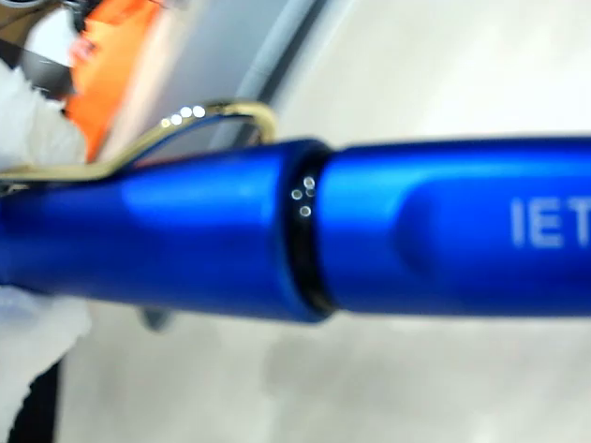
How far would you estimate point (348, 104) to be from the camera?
13.5cm

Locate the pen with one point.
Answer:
(369, 240)

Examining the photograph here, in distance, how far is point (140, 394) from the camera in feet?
0.59

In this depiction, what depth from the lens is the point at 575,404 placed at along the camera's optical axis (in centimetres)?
6.7

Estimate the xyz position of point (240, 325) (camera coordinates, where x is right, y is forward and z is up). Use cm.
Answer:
(-1.4, 14.3, -2.7)

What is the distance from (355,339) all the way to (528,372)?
40 millimetres

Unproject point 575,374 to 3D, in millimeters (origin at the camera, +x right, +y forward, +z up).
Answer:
(41, 69, -22)

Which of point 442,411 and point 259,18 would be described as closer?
point 442,411

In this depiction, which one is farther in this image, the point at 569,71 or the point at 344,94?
the point at 344,94

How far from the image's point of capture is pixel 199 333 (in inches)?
6.22

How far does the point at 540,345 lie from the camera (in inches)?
2.99

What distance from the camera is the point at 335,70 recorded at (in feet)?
0.48

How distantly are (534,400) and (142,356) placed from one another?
146mm

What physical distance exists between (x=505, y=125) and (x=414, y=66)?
0.03 meters

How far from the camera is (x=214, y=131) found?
0.18 m

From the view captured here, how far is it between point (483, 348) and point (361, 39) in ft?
0.30

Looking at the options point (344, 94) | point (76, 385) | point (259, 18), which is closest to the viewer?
point (344, 94)

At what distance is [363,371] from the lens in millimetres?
104
